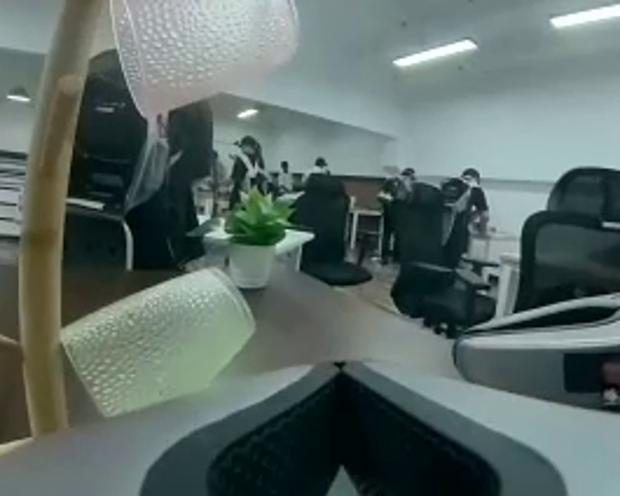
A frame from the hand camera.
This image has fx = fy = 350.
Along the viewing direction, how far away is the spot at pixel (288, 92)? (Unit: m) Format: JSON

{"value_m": 4.83}

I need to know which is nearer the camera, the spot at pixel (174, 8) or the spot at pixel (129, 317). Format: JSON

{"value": "spot at pixel (174, 8)"}

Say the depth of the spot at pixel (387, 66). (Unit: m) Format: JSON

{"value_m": 5.39}

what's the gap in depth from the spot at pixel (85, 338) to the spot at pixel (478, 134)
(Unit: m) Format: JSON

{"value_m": 4.50}

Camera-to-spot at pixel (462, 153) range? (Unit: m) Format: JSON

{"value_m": 4.91}

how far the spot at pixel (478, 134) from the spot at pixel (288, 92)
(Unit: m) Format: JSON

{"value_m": 2.88}

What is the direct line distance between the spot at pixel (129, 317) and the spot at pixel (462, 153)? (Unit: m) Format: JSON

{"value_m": 5.48}

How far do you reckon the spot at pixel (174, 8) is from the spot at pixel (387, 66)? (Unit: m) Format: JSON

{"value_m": 6.16}

